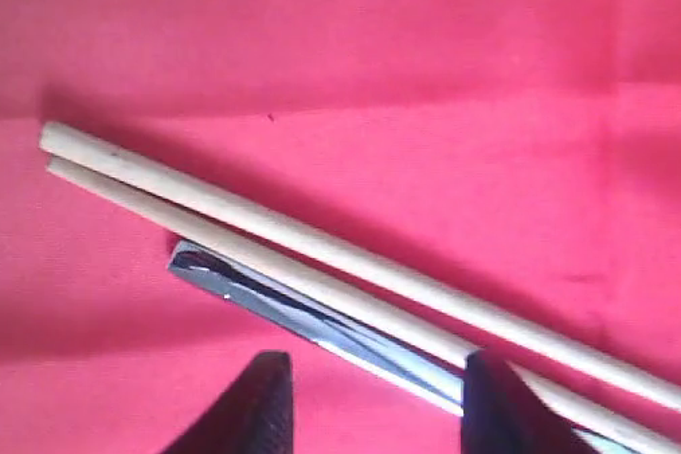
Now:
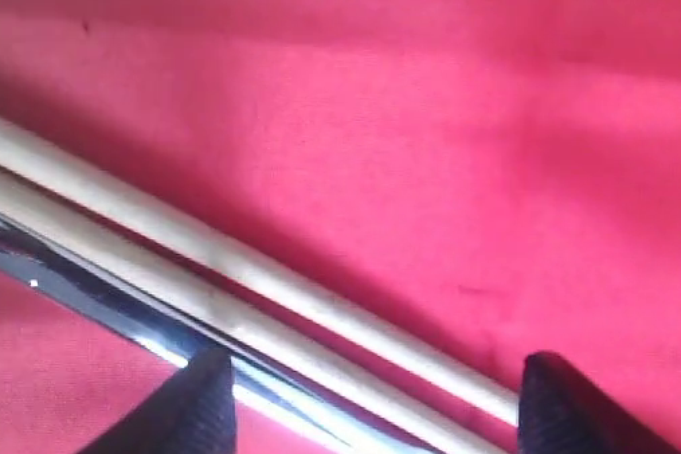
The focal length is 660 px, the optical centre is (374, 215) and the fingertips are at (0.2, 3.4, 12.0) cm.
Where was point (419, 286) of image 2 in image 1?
[533, 279]
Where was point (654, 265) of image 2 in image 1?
out of view
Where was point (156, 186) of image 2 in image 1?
[322, 222]
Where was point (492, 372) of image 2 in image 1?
[605, 347]
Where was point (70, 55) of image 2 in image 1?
[260, 138]
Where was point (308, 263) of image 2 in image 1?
[442, 271]
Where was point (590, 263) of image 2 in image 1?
[674, 243]
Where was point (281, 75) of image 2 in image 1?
[406, 129]
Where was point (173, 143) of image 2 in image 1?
[333, 189]
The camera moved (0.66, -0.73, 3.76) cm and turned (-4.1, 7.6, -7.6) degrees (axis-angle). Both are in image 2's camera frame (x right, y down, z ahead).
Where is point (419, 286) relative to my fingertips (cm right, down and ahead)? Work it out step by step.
In image 1: (533, 279)
Lens distortion: small
With the camera's turn undone = (533, 279) rotated by (4.1, -7.6, 7.6) degrees = (436, 245)
Shift in y = 245 - 286 = -41 px
Pixels from centre = 245 - 215 = 30 px
Depth = (focal length · move down - pixels from centre · move ahead) / shift = (660 · (-0.73) - 30 · 3.76) / (-41) = (-481.8 - 112.8) / (-41) = -594.6 / (-41) = 14.5 cm
Right of the camera = (x - centre x) · depth / focal length = (419 - 374) · 14.5 / 660 = 1.0 cm
Down from the camera = (y - centre y) · depth / focal length = (286 - 215) · 14.5 / 660 = 1.6 cm
From the fingertips = (right, down, depth) - fingertips = (1.0, 1.6, 14.5) - (0.2, 3.4, 12.0) = (0.8, -1.8, 2.5) cm
Between the fingers? no
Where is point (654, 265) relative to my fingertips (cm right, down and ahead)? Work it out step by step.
In image 1: out of view, so can't triangulate
Depth ≈ 15.1 cm
Right of the camera = (x - centre x) · depth / focal length = (654 - 374) · 15.1 / 660 = 6.4 cm
Down from the camera = (y - centre y) · depth / focal length = (265 - 215) · 15.1 / 660 = 1.1 cm
From the fingertips = (right, down, depth) - fingertips = (6.4, 1.1, 15.1) - (0.2, 3.4, 12.0) = (6.2, -2.3, 3.1) cm
Between the fingers? no
